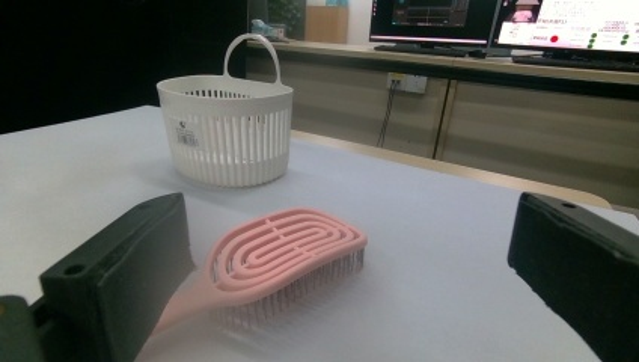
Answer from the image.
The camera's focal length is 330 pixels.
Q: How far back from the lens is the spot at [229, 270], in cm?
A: 20.4 cm
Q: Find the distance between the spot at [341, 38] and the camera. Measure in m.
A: 2.755 m
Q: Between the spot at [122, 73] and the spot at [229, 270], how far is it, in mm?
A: 1548 mm
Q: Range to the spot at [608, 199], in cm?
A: 126.8 cm
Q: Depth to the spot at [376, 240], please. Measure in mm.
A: 283 mm
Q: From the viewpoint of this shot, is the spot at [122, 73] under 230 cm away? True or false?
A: true
